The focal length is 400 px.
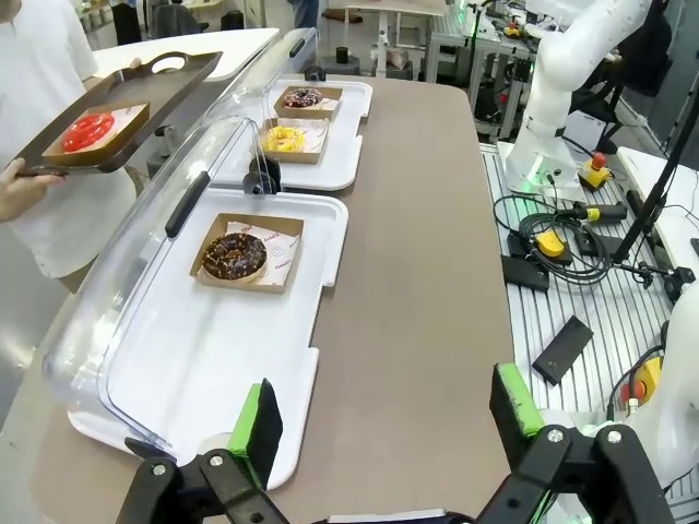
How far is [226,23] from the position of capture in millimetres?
3331

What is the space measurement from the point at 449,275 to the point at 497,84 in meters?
2.538

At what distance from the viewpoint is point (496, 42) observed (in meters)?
1.877

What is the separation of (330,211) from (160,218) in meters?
0.308

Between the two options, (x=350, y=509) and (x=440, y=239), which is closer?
(x=350, y=509)

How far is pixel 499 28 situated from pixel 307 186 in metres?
2.220

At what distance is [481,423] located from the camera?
429mm

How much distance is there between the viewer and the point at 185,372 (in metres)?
0.460

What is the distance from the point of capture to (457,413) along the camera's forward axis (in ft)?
1.435

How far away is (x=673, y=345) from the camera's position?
12.27 inches

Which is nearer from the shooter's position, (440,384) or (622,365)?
(440,384)

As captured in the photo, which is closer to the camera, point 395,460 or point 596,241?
point 395,460

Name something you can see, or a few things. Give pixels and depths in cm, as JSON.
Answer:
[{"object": "emergency stop", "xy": [593, 171], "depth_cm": 94.2}, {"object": "chocolate donut", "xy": [234, 254], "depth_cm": 55.2}]

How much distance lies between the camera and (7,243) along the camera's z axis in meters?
1.438

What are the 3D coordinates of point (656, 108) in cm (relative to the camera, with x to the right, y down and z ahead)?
(288.5, -148.6, 267.3)

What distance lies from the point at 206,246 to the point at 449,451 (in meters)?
0.438

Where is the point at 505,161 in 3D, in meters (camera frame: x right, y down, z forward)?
(0.434, -0.295, 1.015)

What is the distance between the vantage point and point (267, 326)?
1.663 ft
